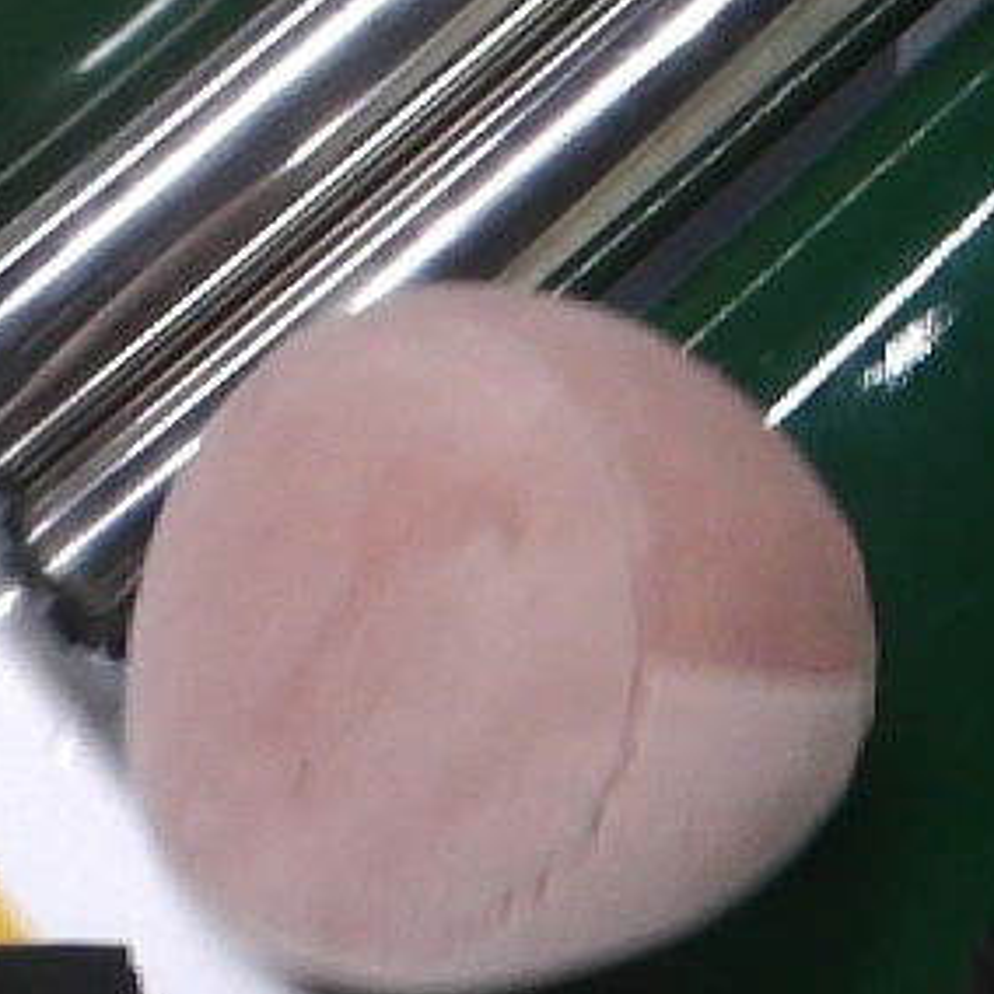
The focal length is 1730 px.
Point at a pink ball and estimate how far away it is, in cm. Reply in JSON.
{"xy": [502, 677], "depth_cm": 18.6}
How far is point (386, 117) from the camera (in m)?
0.289
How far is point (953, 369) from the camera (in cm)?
27.2
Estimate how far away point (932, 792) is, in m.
0.260
